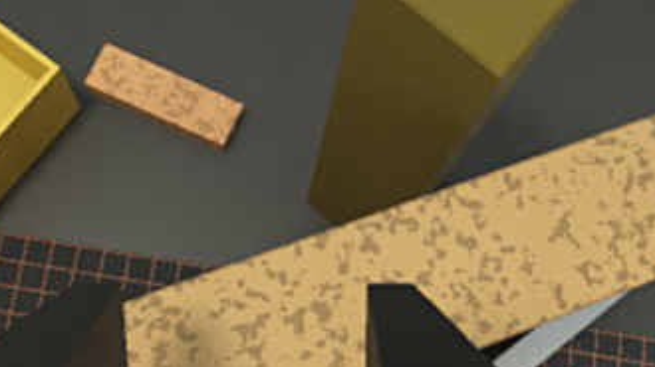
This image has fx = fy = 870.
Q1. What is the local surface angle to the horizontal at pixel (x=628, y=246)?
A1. 0°

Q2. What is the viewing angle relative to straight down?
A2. 17°

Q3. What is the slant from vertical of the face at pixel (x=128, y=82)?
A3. 90°

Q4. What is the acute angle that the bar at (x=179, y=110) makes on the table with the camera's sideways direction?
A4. 24°

